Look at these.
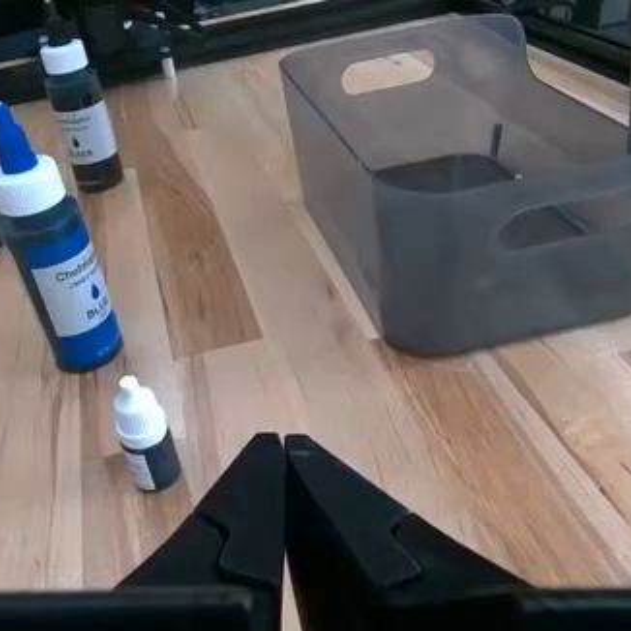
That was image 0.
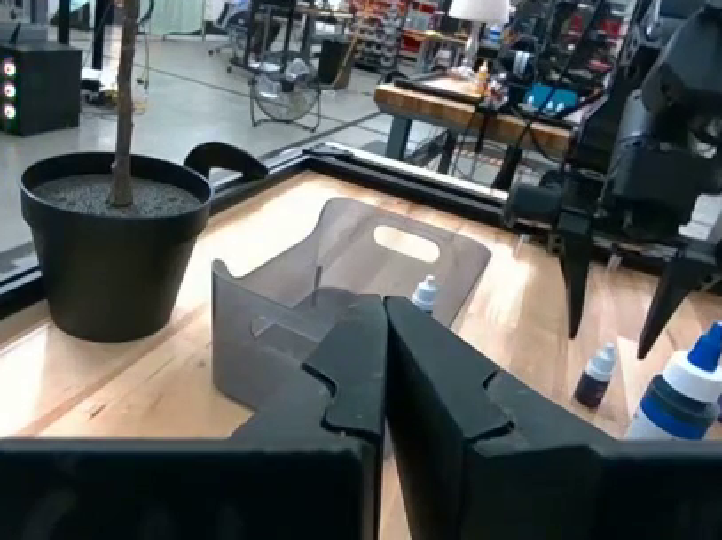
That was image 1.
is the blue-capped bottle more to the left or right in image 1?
Right
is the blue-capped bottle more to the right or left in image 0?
Left
